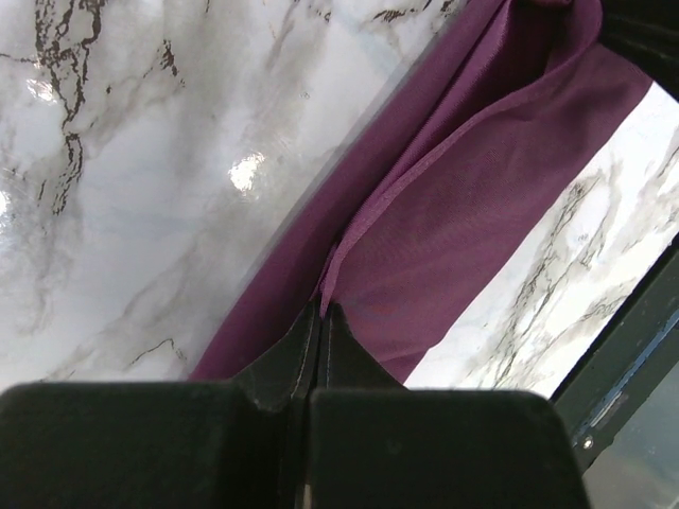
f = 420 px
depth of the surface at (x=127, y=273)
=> Approximately 12.0 centimetres.
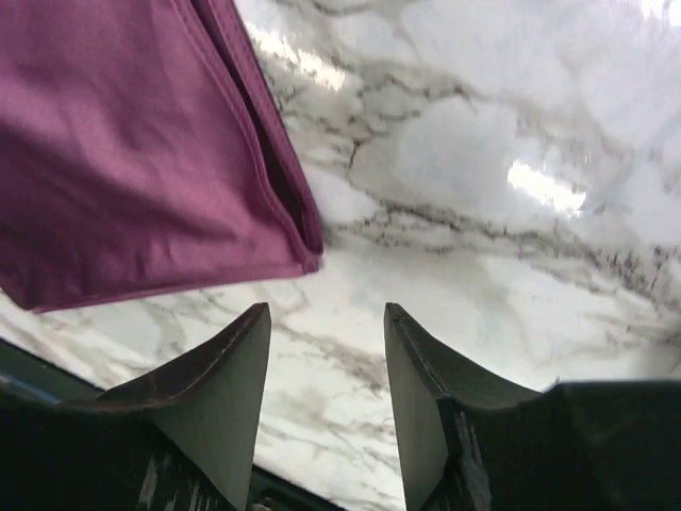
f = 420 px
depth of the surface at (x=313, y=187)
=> Approximately 17.4 centimetres.
